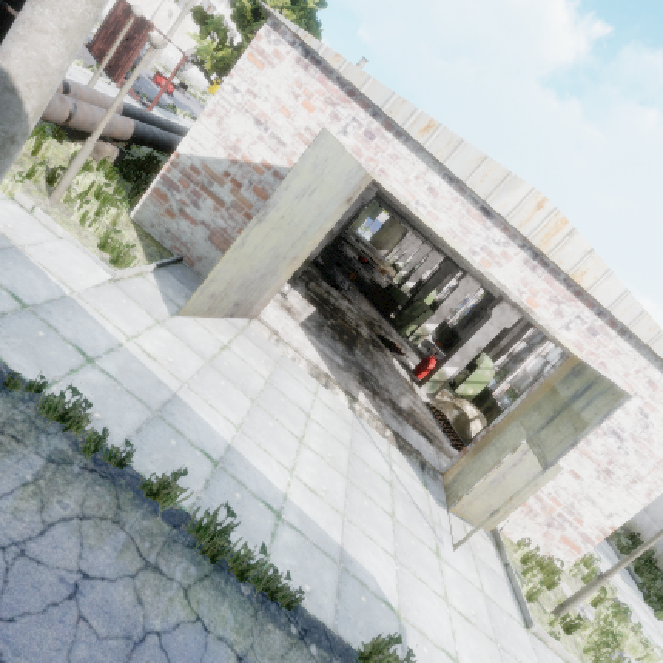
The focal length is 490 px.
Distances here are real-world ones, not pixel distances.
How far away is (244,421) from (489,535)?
6.59 meters

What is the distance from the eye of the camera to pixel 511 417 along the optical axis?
10.7 meters

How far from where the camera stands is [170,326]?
798 cm

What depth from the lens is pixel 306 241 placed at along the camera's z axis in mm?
9699

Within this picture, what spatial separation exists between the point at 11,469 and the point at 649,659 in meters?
13.7

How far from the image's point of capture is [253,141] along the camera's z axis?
986cm

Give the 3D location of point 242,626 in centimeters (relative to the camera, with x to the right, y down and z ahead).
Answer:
(-82, 269, 458)

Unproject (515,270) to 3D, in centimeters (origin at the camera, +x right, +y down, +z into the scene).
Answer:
(370, -126, 1013)

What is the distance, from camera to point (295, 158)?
989 centimetres

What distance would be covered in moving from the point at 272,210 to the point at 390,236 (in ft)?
166

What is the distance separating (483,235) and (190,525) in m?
7.78

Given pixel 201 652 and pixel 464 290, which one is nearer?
pixel 201 652

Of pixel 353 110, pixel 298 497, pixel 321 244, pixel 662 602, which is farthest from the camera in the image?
pixel 662 602

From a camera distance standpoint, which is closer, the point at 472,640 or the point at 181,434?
the point at 181,434

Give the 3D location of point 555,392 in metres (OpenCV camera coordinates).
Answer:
(4.33, 1.15, 9.87)

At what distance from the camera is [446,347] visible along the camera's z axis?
28340 mm

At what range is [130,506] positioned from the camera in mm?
4682

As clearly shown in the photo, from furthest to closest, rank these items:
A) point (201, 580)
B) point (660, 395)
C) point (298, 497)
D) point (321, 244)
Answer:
1. point (321, 244)
2. point (660, 395)
3. point (298, 497)
4. point (201, 580)

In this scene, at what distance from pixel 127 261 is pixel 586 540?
11369 millimetres

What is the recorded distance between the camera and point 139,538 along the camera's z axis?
4.48 meters

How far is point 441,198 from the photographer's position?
988 centimetres

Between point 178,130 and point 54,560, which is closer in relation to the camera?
point 54,560

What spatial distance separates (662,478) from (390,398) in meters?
6.10
